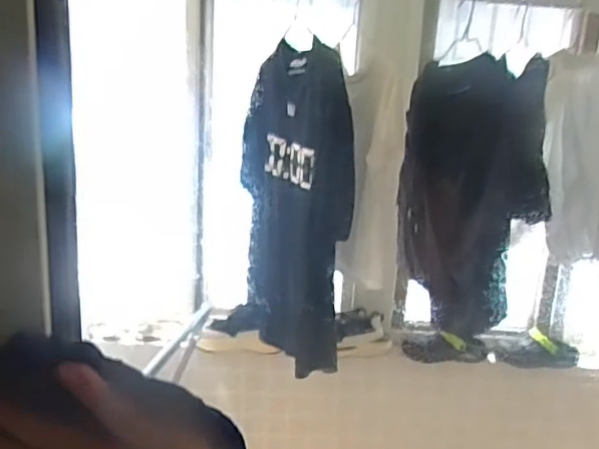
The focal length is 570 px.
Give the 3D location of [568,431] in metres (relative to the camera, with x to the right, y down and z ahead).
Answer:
(0.934, 0.720, 1.838)

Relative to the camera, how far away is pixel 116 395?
12.34 inches

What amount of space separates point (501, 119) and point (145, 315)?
122.3 centimetres

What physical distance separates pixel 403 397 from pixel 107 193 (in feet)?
3.690

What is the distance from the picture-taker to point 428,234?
140.4 centimetres

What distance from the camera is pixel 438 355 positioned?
179.3 cm

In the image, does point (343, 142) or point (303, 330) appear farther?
point (303, 330)

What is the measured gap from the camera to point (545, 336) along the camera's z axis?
5.954 feet

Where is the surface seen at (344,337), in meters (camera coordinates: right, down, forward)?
(0.149, 0.372, 1.848)

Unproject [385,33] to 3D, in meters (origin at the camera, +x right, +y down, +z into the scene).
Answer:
(0.260, -0.561, 1.733)

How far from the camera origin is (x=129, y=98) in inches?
68.38

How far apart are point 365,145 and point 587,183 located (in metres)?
0.497

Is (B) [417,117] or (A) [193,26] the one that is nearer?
(B) [417,117]

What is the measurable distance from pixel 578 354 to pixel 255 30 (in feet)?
4.893

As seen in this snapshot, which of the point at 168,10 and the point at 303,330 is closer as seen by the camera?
the point at 303,330

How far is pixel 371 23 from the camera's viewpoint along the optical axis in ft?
5.720

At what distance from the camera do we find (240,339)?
1842mm

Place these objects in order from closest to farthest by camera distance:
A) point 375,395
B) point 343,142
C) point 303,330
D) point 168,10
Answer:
1. point 343,142
2. point 303,330
3. point 168,10
4. point 375,395

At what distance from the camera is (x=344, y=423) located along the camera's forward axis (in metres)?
1.882

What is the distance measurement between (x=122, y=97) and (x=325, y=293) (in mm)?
878

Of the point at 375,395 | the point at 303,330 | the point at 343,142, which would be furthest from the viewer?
the point at 375,395

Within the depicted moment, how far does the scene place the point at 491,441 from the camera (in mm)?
1870

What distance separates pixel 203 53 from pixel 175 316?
79.8 centimetres
